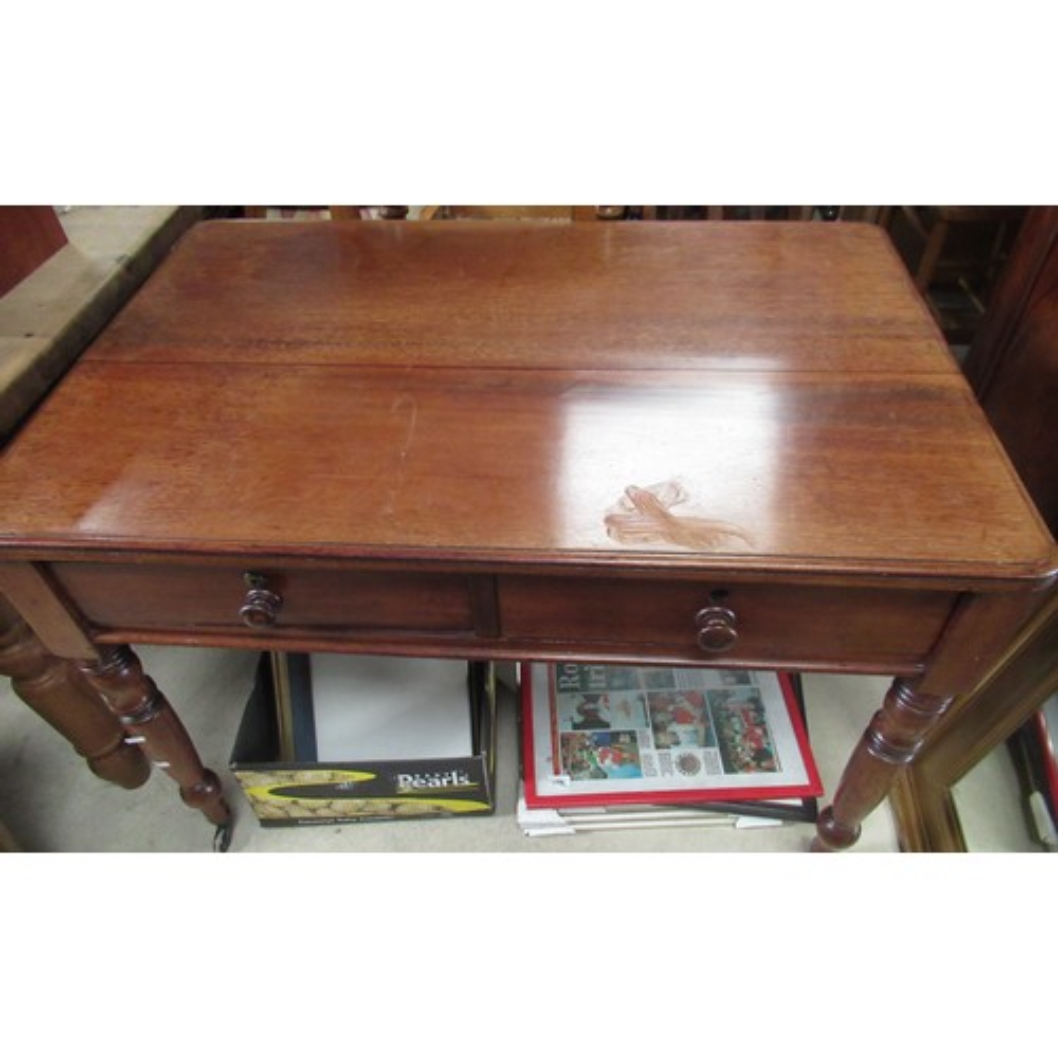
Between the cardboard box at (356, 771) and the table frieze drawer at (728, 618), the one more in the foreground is the table frieze drawer.
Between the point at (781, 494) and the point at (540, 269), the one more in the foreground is the point at (781, 494).
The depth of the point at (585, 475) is 41.3 in.
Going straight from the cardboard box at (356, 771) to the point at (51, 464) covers 21.6 in.
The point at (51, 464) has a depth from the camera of 42.4 in.
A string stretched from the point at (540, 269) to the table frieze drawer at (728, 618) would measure 19.8 in.
